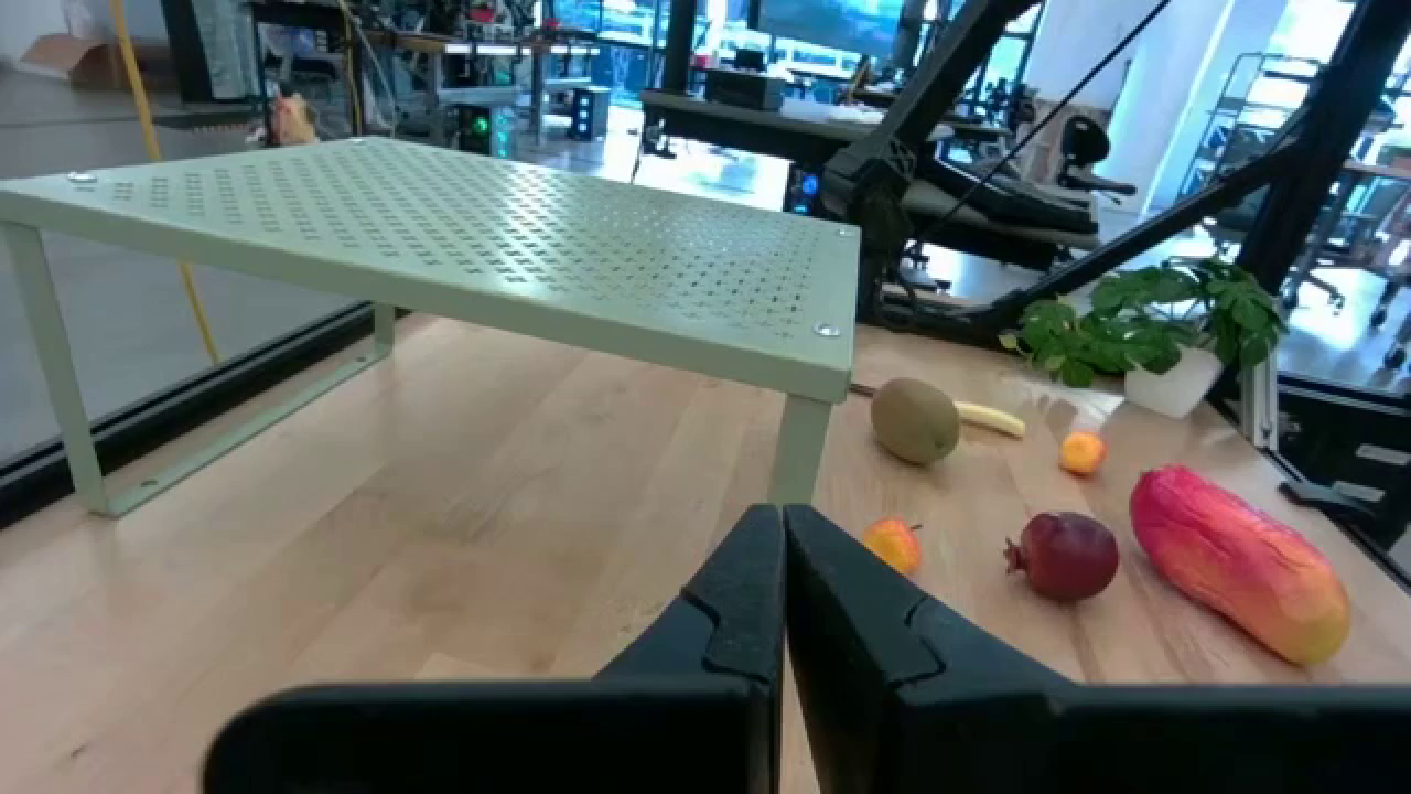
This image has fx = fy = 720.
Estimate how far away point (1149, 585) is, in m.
0.398
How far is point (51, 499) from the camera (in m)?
0.330
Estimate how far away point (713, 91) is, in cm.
121.2
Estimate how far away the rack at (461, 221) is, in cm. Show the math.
Physical size ≈ 32.7 cm
Opposite edges: (31, 330), (853, 314)
Size in pixels = √((853 − 31)² + (330 − 314)²) = 822 px
Depth = focal length × physical size / size in pixels = 720 × 32.7 / 822 = 28.6 cm
